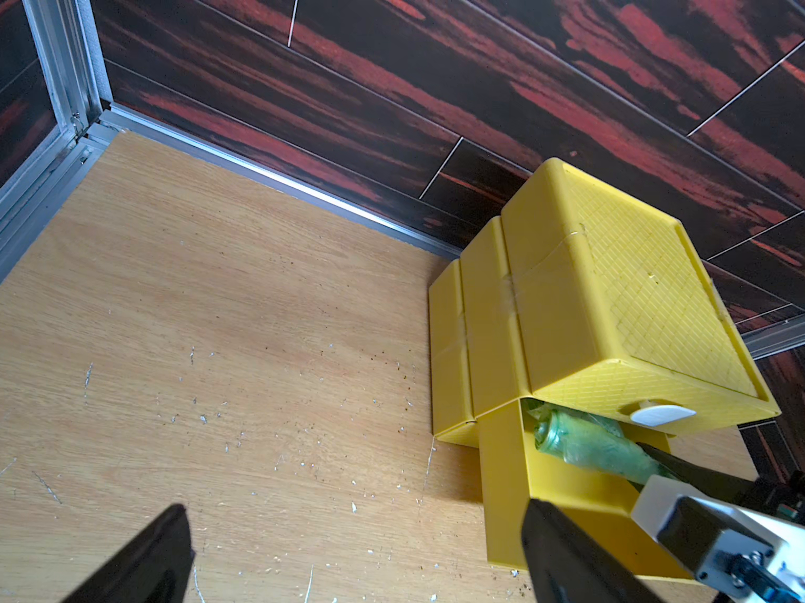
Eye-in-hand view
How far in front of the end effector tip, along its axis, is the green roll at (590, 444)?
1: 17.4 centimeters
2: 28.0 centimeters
1
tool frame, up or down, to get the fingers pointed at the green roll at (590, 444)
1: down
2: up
1
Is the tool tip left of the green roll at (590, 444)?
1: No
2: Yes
2
